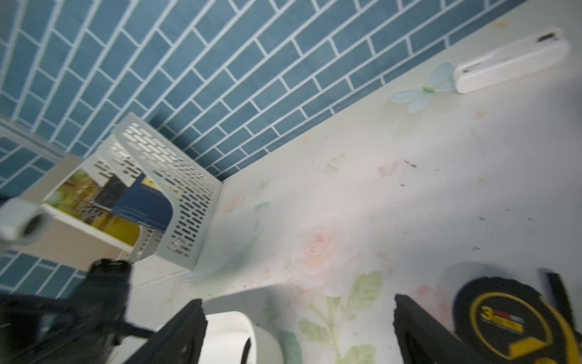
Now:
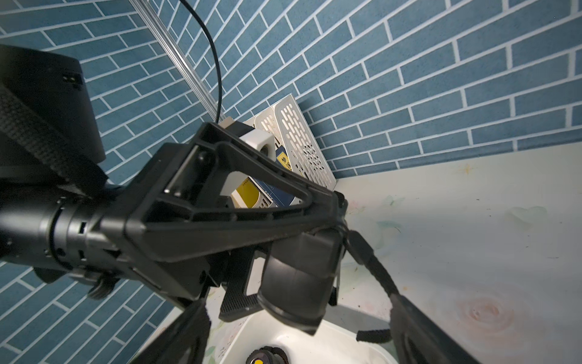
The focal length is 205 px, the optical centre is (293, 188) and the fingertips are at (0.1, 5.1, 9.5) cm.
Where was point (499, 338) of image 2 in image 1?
[324, 258]
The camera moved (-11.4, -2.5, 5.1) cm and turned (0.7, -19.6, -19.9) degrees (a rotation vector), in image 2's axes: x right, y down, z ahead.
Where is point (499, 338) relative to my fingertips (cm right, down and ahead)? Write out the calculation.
Same point in image 1: (324, 258)
Lens distortion: small
With the camera's turn undone = (324, 258) rotated by (-0.7, 19.6, 19.9) degrees = (371, 288)
Shift in x = 371 - 499 = -128 px
Pixels from centre = 371 - 293 = 78 px
Depth = (focal length * move right - pixels from centre * move ahead) / shift = (205 * (-11.4) - 78 * 5.1) / (-128) = (-2337 - 397.8) / (-128) = -2734.8 / (-128) = 21.4 cm
Right of the camera: about 21.6 cm
Down from the camera: about 14.7 cm
From the fingertips = (right, down, depth) - fingertips = (21.6, 14.7, 21.4) - (0.1, 5.1, 9.5) = (21.5, 9.6, 11.9) cm
If I closed now, would that point be between the fingertips? no
